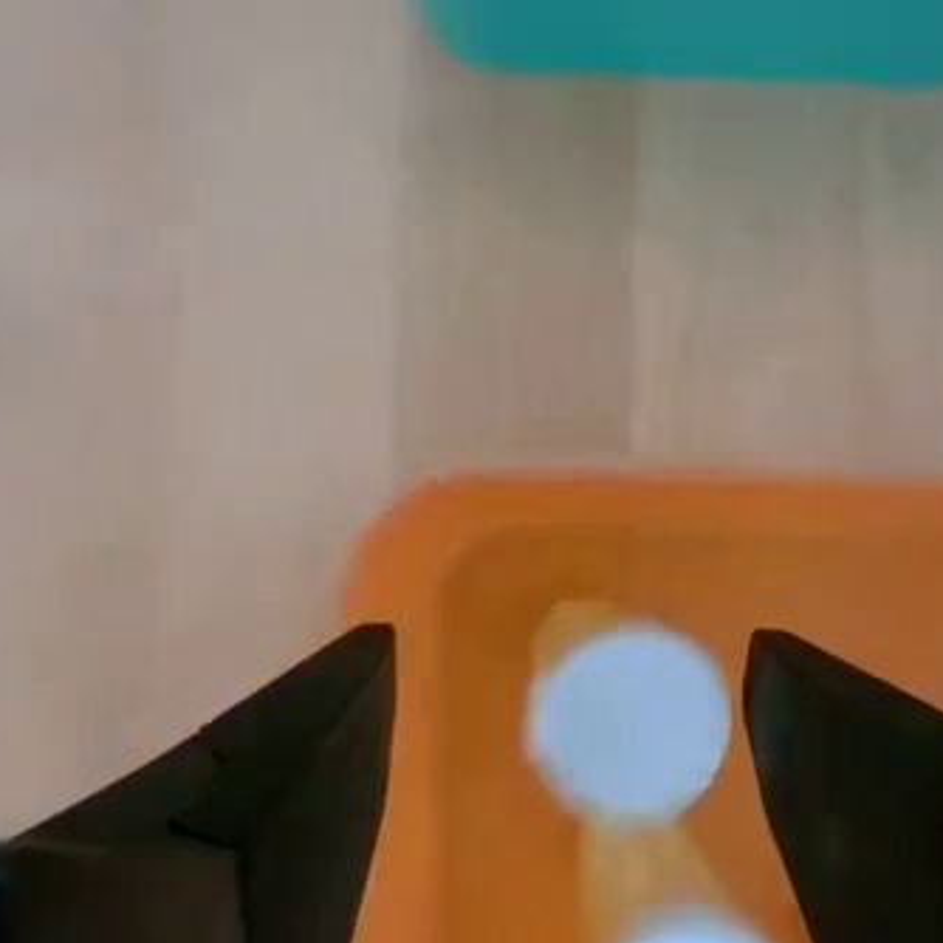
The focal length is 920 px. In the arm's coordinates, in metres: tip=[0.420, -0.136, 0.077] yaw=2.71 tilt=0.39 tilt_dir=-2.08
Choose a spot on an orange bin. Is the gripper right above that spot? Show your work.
Orange bin: pixel (430, 566)
Where the gripper would land: (561, 662)
Gap right in the image ~ -0.020 m
Gap up in the image ~ 0.013 m
Image right, in the arm's axes = (cos(yaw), sin(yaw)) = (cos(2.71), sin(2.71)) = (-0.908, 0.418)
Image up, in the arm's axes = (-sin(yaw), cos(yaw)) = (-0.418, -0.908)
Move = gap right * image right + gap up * image up = -0.020 * (-0.908, 0.418) + 0.013 * (-0.418, -0.908) = (0.013, -0.020) m
Goal = tip + move = (0.420, -0.136) + (0.013, -0.020) = (0.433, -0.156) m
Length of the move = sqrt(0.013**2 + (-0.020)**2) = 0.024 m
Lined up (within 0.02 m)? 0.024 >= 0.02, so no
